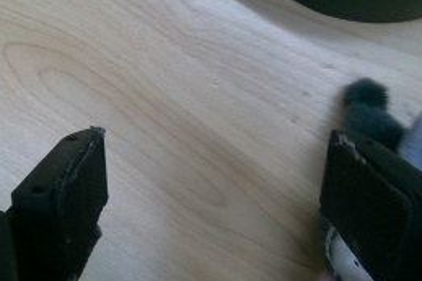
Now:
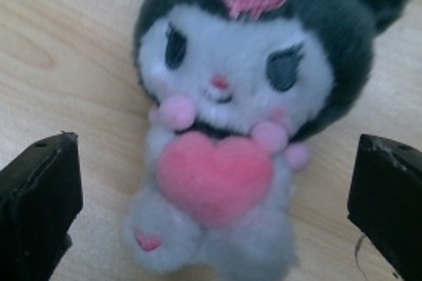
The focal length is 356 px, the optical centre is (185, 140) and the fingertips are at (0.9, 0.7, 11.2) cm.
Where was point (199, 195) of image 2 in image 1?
out of view
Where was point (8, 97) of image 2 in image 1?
[180, 225]
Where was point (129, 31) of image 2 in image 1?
[295, 185]
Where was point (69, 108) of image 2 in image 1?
[231, 244]
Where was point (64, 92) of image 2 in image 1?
[230, 229]
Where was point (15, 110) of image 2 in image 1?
[183, 237]
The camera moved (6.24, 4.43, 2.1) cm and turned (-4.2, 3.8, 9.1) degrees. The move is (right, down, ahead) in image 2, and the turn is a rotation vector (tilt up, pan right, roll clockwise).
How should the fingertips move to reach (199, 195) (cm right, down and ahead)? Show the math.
Match in image 1: out of view, so can't triangulate
Estimated depth: about 9.5 cm
Right of the camera = (x - centre x) * depth / focal length = (199 - 185) * 9.5 / 356 = 0.4 cm
Down from the camera = (y - centre y) * depth / focal length = (195 - 140) * 9.5 / 356 = 1.5 cm
From the fingertips = (right, down, depth) - fingertips = (0.4, 1.5, 9.5) - (0.9, 0.7, 11.2) = (-0.5, 0.8, -1.7) cm
Between the fingers? yes
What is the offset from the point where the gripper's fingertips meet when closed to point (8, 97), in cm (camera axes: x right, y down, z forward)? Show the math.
Match in image 1: (180, 225)
Lens distortion: small
With the camera's turn undone = (180, 225) rotated by (4.2, -3.8, -9.1) degrees = (168, 200)
Parallax in x = 168 - 8 = 160 px
Pixels from centre = 168 - 185 = -17 px
Depth = (focal length * move right - pixels from centre * move ahead) / parallax = (356 * 6.24 - (-17) * 2.1) / 160 = (2221.44 - (-35.7)) / 160 = 2257.14 / 160 = 14.1 cm
Right of the camera = (x - centre x) * depth / focal length = (8 - 185) * 14.1 / 356 = -7.0 cm
Down from the camera = (y - centre y) * depth / focal length = (97 - 140) * 14.1 / 356 = -1.7 cm
From the fingertips = (right, down, depth) - fingertips = (-7.0, -1.7, 14.1) - (0.9, 0.7, 11.2) = (-7.9, -2.4, 2.9) cm
Between the fingers? no
